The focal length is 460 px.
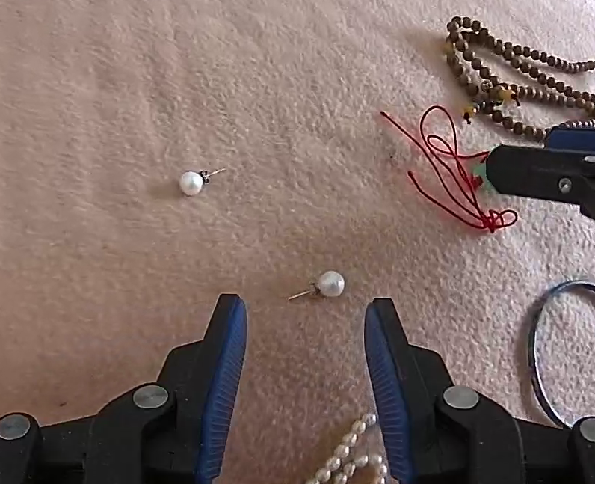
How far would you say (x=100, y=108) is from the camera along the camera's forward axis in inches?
6.65

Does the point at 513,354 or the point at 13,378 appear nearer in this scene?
the point at 13,378

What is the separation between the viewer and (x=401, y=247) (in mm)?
169

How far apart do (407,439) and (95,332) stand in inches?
4.07

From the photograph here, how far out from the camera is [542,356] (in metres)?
0.162

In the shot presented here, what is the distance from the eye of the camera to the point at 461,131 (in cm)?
20.0

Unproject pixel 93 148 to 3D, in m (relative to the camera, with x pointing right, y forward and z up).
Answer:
(-0.078, 0.161, 0.034)

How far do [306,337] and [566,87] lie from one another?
21.3 cm

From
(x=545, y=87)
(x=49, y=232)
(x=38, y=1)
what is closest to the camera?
(x=49, y=232)

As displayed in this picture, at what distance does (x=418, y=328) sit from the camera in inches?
6.16

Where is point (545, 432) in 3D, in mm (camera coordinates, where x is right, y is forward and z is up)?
(44, 70, -36)

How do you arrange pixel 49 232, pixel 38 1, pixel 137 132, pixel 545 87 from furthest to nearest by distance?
pixel 545 87, pixel 38 1, pixel 137 132, pixel 49 232

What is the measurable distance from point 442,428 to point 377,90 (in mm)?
163

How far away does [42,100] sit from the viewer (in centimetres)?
16.5

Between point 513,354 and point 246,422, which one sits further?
point 513,354

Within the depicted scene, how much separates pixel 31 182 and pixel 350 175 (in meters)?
0.123

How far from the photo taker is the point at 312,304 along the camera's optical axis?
0.504 ft

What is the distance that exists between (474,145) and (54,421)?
0.201m

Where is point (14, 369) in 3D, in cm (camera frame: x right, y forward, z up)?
(-8.9, 12.3, -4.3)

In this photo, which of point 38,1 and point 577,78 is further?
point 577,78

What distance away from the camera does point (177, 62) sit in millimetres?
185

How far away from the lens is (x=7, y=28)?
0.581 ft

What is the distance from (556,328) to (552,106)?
0.131 m
